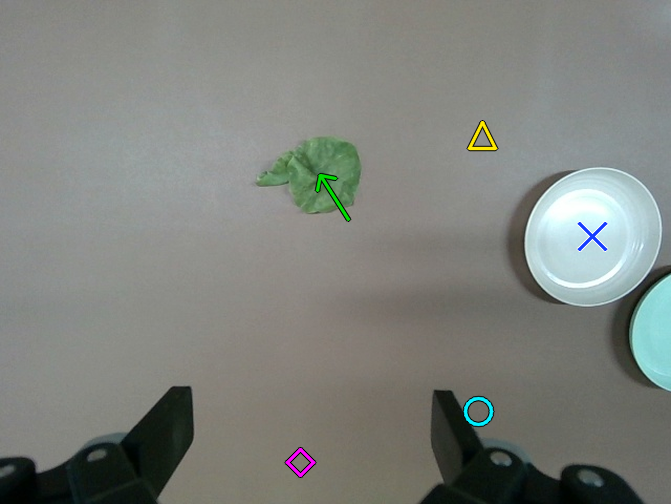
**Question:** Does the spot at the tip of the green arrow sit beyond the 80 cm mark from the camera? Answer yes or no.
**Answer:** no

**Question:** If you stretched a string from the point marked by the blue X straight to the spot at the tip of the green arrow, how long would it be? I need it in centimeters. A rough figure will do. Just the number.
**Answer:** 41

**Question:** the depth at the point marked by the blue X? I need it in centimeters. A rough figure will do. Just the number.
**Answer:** 59

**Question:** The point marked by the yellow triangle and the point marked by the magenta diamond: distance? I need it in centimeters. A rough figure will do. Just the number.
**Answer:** 56

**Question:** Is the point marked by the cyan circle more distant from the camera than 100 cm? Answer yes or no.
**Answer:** no

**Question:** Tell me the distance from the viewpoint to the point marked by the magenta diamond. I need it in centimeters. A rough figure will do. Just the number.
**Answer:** 63

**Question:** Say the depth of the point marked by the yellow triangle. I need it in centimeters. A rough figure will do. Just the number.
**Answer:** 57

